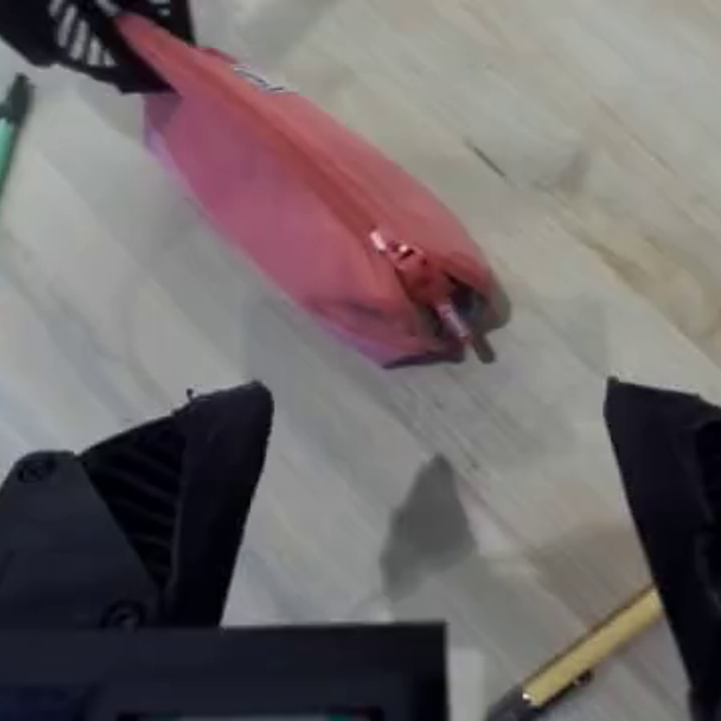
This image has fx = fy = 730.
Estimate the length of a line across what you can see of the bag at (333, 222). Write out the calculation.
Real span ~ 19.5 cm
Edge pixels: (170, 88), (473, 338)
Span in the image = sqrt((473 - 170)**2 + (338 - 88)**2) = 393 px
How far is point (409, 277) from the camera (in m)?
0.31
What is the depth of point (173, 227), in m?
0.43
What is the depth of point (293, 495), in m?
0.39
